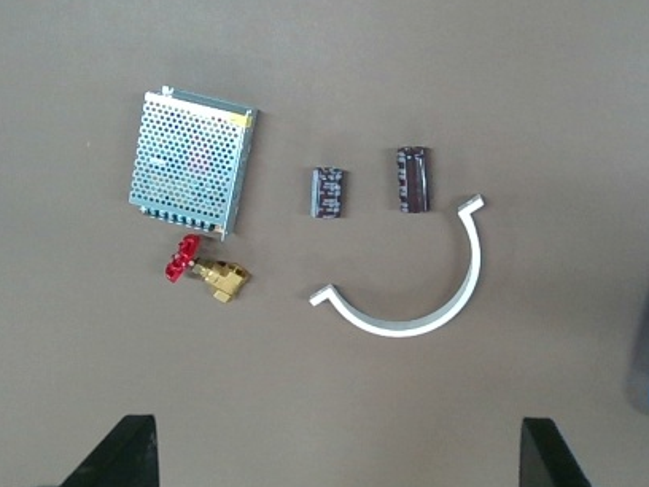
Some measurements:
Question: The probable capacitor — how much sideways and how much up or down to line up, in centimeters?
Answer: Right by 4.6 cm; up by 6.2 cm

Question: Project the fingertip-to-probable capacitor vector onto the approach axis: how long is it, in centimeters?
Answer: 43.3 cm

